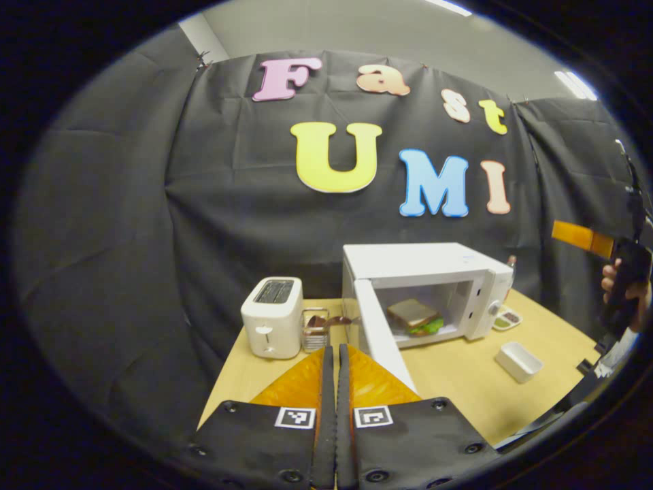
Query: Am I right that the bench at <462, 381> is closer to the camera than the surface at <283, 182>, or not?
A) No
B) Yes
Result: B
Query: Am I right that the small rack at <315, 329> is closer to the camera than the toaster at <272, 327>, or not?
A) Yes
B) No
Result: B
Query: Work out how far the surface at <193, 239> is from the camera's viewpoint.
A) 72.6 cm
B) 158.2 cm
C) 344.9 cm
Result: A
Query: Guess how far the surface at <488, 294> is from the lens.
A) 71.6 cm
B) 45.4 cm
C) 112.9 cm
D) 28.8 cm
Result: B
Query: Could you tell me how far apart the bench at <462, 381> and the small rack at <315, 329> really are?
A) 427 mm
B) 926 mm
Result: A
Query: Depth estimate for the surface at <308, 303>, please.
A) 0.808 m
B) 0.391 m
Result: A
